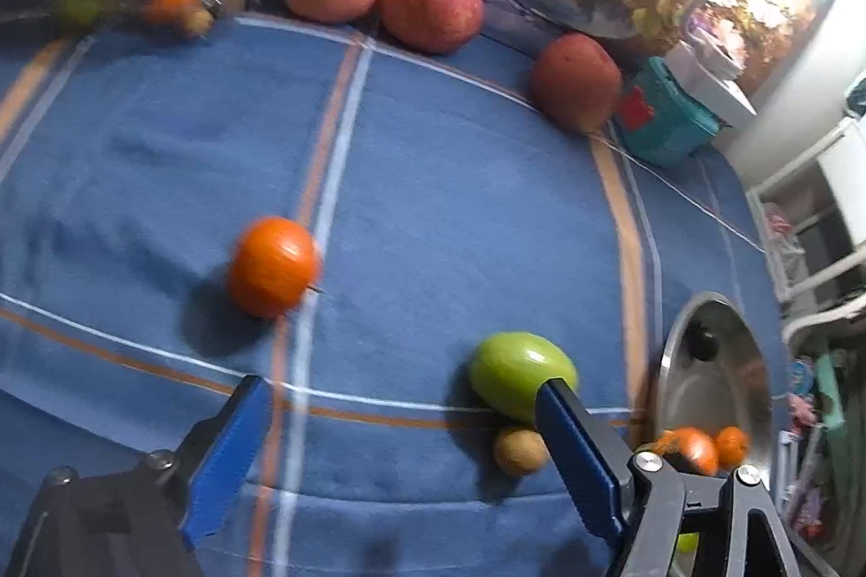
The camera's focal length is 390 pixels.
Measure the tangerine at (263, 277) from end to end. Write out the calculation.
True size ~ 3.9 cm
Opposite edges: (241, 308), (301, 226)
Size in the image = sqrt((301 - 241)**2 + (308 - 226)**2) = 102 px
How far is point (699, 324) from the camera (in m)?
0.24
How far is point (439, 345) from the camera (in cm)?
17.7
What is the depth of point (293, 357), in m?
0.15
